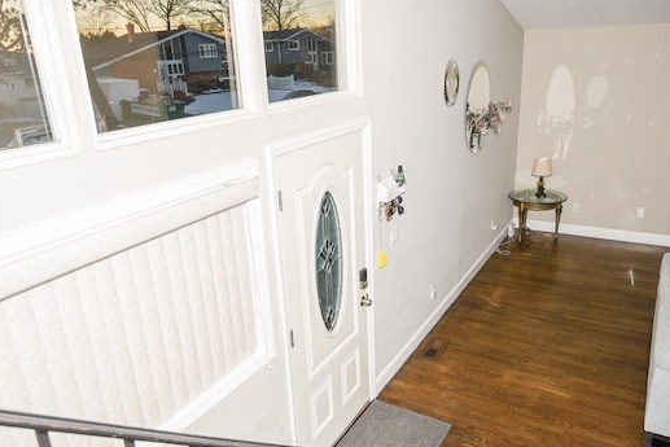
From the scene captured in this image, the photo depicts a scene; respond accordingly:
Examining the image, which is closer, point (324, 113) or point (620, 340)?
point (324, 113)

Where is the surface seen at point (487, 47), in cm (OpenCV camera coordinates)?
(163, -187, 571)

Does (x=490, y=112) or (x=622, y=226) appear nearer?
(x=490, y=112)

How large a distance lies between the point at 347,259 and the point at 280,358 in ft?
2.89

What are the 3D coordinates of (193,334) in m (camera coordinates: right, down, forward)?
(-0.64, 0.51, 2.41)

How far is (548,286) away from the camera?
5.92 meters

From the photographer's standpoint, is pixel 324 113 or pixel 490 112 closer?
pixel 324 113

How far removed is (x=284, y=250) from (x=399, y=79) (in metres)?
1.74

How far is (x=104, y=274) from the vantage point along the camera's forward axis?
1.96m

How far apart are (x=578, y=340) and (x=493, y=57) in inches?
123

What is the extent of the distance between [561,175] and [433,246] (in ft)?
11.1

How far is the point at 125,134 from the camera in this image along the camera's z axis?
6.68 ft

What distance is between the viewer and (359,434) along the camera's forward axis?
3.79m

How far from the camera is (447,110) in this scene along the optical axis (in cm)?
488

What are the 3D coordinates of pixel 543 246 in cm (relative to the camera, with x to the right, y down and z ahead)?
(278, 31, 710)

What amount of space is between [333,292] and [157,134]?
1757 millimetres

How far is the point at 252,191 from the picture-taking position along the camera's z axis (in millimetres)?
2516

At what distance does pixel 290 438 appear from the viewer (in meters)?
3.18

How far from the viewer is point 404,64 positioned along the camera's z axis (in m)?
3.97

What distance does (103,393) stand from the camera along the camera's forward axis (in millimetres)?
2013

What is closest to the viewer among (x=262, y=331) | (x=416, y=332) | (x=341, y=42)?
(x=262, y=331)

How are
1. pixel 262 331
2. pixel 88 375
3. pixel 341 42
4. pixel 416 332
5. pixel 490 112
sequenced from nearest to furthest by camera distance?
pixel 88 375, pixel 262 331, pixel 341 42, pixel 416 332, pixel 490 112

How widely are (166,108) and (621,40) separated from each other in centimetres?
622
